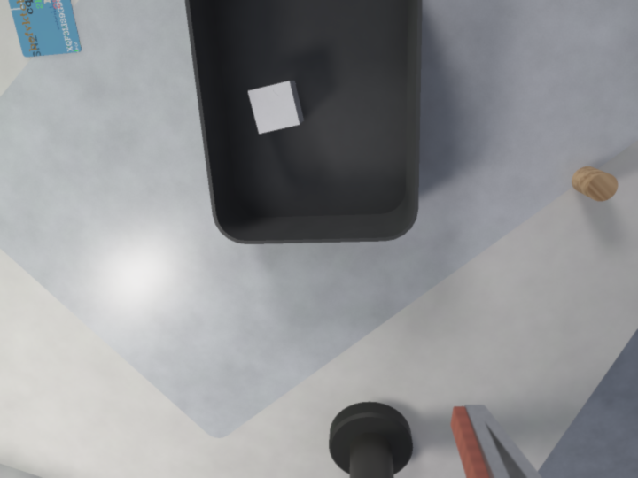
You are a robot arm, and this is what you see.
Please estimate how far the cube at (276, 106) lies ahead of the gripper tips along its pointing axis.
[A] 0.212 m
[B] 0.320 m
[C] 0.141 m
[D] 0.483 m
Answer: B
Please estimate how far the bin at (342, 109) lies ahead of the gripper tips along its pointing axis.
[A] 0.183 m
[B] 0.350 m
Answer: B
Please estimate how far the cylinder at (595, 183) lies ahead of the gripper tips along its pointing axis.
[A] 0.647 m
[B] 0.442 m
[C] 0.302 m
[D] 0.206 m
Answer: C
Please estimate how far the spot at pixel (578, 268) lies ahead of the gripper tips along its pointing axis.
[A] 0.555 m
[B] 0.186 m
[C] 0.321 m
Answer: C
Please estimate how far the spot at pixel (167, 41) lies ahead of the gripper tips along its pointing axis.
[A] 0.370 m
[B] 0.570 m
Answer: A
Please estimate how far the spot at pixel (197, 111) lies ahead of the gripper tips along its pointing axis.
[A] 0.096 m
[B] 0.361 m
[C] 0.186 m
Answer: B
